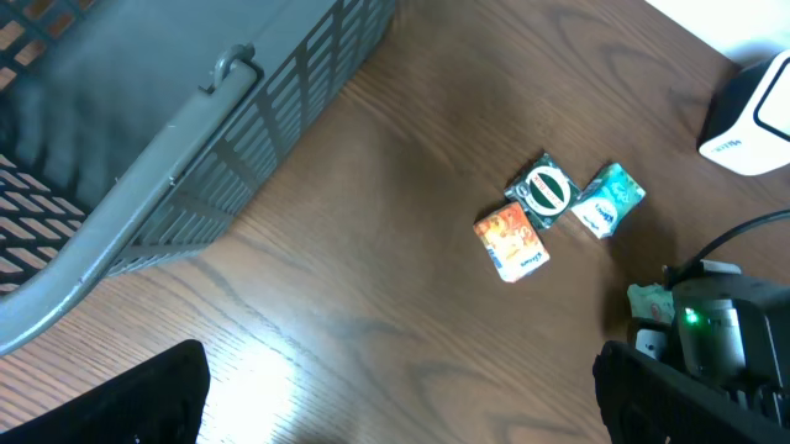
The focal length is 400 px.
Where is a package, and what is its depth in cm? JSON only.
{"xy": [506, 232], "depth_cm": 42.9}
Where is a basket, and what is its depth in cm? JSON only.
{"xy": [83, 234], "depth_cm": 16.4}
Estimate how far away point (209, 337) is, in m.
0.40
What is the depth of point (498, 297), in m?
0.45
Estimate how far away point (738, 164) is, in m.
0.50
